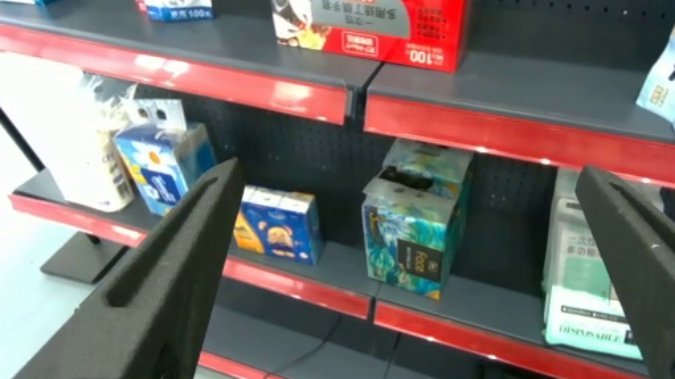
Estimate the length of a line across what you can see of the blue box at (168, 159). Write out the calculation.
True span ≈ 14.5 cm
Edge pixels: (134, 177), (208, 140)
Span in the image = √((208 - 134)² + (177 - 140)²) = 83 px
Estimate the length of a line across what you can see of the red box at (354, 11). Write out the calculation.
True span ≈ 22.9 cm
Edge pixels: (274, 11), (467, 11)
Span in the image = 467 - 274 = 193 px
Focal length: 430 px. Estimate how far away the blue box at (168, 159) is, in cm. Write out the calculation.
Distance = focal length · true span / span in the image = 430 · 14.5 / 83 = 75.1 cm
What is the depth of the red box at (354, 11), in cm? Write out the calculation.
Distance = focal length · true span / span in the image = 430 · 22.9 / 193 = 51.0 cm
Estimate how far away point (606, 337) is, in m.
0.65
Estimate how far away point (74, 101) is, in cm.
71.8
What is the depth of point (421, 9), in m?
0.46
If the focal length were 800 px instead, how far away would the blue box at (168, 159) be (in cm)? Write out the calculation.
Distance = focal length · true span / span in the image = 800 · 14.5 / 83 = 139.8 cm
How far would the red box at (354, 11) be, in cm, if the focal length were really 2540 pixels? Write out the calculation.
Distance = focal length · true span / span in the image = 2540 · 22.9 / 193 = 301.4 cm
